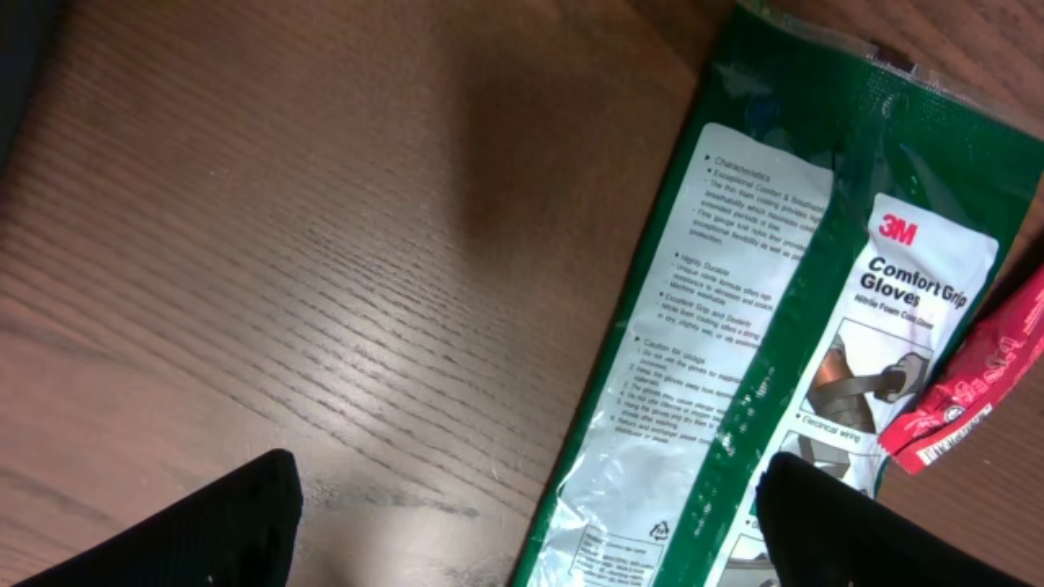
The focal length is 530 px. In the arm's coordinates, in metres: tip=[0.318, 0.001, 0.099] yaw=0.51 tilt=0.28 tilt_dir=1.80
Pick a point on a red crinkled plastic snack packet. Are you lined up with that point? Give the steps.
Red crinkled plastic snack packet: at (999, 353)
Where the gripper would land: (500, 329)
Error right in the picture ≈ 0.190 m
Error up in the picture ≈ -0.007 m
Picture right, in the arm's axes = (cos(yaw), sin(yaw)) = (cos(0.51), sin(0.51)) = (0.873, 0.488)
Picture up, in the arm's axes = (-sin(yaw), cos(yaw)) = (-0.488, 0.873)
Move = error right × picture right + error up × picture up = 0.190 × (0.873, 0.488) + (-0.007) × (-0.488, 0.873) = (0.169, 0.087) m
New position = tip + move = (0.318, 0.001) + (0.169, 0.087) = (0.487, 0.088) m
Length of the move = √(0.169² + 0.087²) = 0.190 m
Lined up (within 0.02 m)? 0.190 ≥ 0.02, so no
